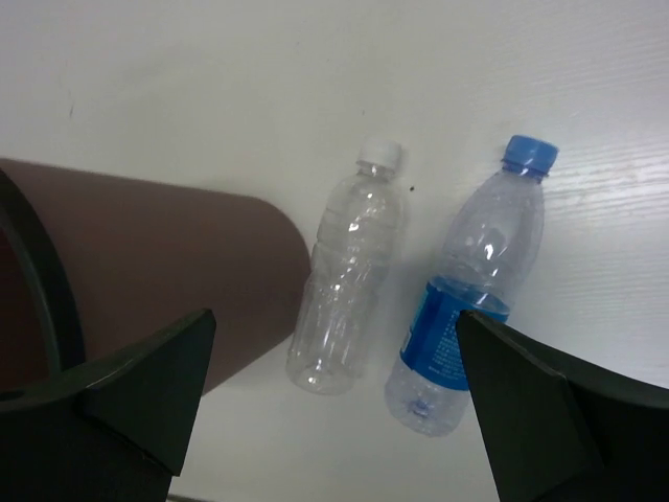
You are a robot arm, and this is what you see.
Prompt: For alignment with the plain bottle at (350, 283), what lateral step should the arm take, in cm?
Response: Looks like 1.1 centimetres right.

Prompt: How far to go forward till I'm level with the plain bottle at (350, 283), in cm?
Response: About 11.7 centimetres along the axis.

